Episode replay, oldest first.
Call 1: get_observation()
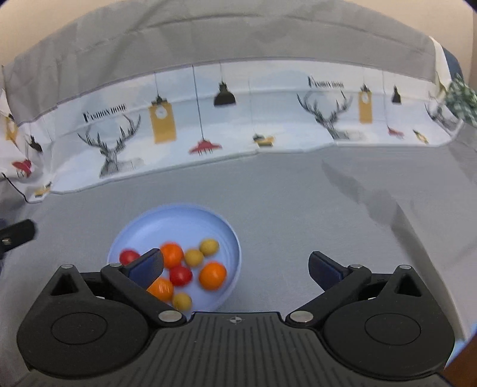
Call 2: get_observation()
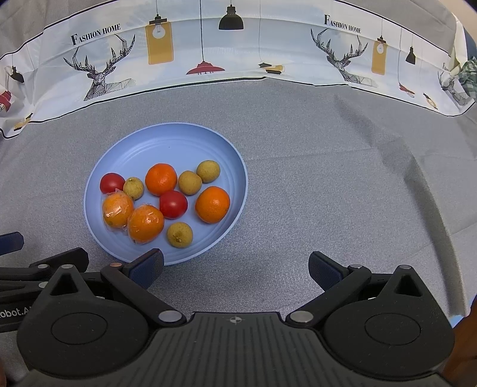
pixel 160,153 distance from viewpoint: 288 mm
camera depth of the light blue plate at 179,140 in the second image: 297 mm
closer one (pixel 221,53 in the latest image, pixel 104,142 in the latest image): pixel 104,142 in the latest image
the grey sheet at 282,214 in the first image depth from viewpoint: 378 mm
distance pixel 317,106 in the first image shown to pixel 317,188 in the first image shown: 310 mm
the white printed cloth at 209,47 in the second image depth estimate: 437 mm
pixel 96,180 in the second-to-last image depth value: 470 mm
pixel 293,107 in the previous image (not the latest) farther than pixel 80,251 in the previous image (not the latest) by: 250 mm
